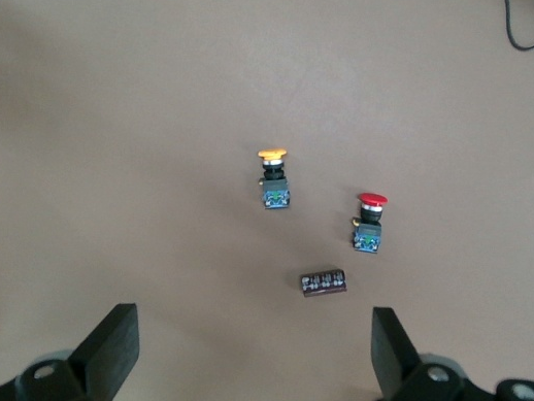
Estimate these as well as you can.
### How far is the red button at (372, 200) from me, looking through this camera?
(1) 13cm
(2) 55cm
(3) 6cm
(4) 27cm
2

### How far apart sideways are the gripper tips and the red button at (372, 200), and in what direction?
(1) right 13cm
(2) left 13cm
1

